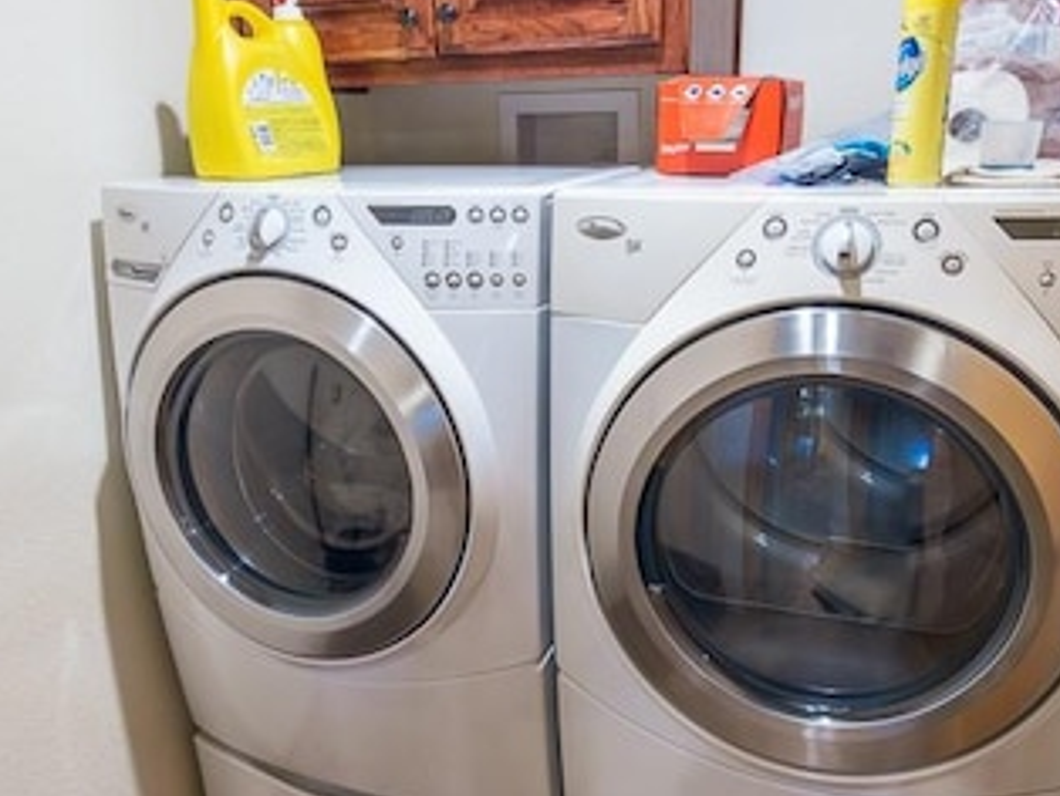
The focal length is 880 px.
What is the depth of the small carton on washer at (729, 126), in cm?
117.6
